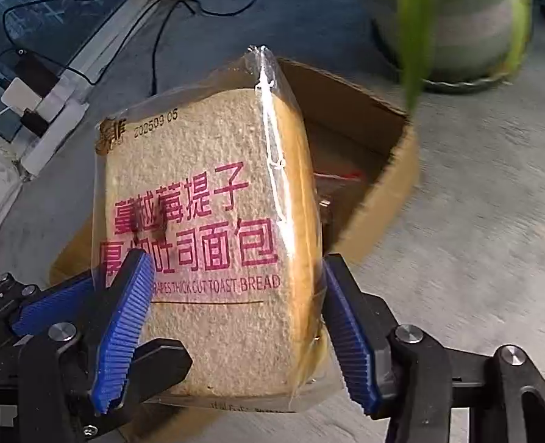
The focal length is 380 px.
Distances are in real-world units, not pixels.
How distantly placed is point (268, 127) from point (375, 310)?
2.33 inches

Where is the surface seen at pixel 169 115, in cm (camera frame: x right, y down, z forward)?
(-3.5, -3.6, 12.2)

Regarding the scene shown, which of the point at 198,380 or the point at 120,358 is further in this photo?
the point at 198,380

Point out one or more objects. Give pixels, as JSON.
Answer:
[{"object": "box", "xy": [380, 169]}]

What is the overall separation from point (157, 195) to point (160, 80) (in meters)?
0.37

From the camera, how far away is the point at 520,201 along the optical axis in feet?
0.70

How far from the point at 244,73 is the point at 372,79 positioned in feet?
0.73

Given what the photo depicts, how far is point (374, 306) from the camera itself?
9.5 cm

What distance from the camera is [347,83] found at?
0.23 metres

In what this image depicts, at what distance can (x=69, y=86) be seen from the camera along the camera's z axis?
0.47 metres

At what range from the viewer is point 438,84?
25.5 centimetres

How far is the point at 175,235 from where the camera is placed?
11.6 cm

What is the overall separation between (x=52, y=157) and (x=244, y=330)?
48.6cm

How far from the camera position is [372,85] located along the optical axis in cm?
29.7

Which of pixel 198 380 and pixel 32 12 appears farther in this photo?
pixel 32 12

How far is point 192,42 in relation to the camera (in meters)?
0.44

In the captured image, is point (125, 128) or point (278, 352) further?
point (125, 128)

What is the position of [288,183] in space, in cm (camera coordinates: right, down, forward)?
(0.5, -1.0, 10.4)
